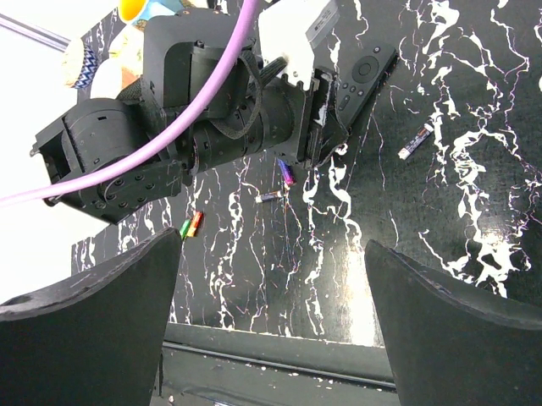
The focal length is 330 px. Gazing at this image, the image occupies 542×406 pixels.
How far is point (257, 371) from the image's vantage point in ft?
1.475

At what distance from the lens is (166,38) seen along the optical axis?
19.2cm

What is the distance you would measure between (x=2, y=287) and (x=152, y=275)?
2.686ft

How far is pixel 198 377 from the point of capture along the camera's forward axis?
1.681 feet

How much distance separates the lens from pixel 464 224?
322mm

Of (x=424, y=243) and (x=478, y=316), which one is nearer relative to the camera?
(x=478, y=316)

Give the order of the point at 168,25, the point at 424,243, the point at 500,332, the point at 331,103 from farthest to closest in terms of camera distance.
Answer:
the point at 424,243 → the point at 331,103 → the point at 168,25 → the point at 500,332

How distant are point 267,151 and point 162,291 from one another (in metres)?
0.364

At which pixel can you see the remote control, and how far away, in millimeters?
(362, 78), 390 millimeters

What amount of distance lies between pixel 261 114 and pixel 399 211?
186 millimetres

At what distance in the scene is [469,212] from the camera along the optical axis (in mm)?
320

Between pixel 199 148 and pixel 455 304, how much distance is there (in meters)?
0.212

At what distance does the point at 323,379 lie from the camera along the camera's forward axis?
1.284 feet

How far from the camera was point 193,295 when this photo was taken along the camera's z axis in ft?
1.759

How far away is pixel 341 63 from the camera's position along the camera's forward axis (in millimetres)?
414

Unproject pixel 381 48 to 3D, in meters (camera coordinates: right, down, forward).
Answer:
(0.124, -0.183, 0.381)

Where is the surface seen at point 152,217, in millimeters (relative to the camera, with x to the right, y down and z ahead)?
(-228, 21, 618)

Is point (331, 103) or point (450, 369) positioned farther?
point (331, 103)

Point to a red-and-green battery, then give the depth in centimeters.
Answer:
(192, 226), 53.8 centimeters
